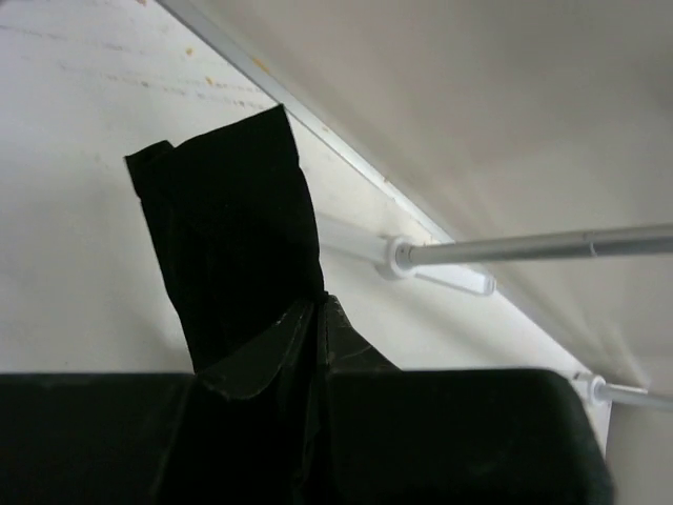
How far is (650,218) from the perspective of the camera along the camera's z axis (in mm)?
435

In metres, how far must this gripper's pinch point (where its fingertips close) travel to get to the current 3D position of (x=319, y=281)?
0.010

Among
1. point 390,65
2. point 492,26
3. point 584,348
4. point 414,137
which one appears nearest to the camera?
point 492,26

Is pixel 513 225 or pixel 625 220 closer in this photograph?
pixel 625 220

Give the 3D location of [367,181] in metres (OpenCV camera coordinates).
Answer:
(0.037, -0.100, 0.536)

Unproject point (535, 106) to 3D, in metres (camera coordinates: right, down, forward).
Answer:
(0.183, -0.141, 0.380)

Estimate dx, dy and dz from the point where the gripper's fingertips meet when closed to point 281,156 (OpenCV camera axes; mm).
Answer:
(-16, -54, 3)

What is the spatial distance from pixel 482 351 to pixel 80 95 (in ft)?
1.931

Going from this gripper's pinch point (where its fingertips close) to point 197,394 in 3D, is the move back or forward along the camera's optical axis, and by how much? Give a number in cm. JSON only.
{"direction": "back", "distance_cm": 11.1}

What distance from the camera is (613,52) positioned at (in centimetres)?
31.2

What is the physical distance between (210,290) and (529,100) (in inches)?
13.76

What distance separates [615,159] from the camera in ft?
1.287

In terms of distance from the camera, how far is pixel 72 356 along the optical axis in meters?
0.339

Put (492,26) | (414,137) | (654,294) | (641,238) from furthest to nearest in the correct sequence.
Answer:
(654,294)
(414,137)
(492,26)
(641,238)

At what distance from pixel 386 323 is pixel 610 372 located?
0.567 metres

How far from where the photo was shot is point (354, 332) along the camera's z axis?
4.08 inches

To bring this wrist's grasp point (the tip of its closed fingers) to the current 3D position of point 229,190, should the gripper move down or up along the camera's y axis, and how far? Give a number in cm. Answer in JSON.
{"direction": "up", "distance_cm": 4.1}

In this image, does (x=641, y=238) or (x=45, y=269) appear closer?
(x=641, y=238)

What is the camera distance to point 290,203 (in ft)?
0.508

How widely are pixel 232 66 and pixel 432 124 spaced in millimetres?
230

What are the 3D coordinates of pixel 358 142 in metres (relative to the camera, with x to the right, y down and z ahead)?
(0.024, -0.149, 0.528)

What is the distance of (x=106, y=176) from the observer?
1.212 feet

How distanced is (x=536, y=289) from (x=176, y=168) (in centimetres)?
64.2

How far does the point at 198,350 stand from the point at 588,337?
75.9 cm

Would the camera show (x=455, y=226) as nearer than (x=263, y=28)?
No

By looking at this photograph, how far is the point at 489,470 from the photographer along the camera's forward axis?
0.030 meters

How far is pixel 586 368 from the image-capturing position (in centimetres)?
77.6
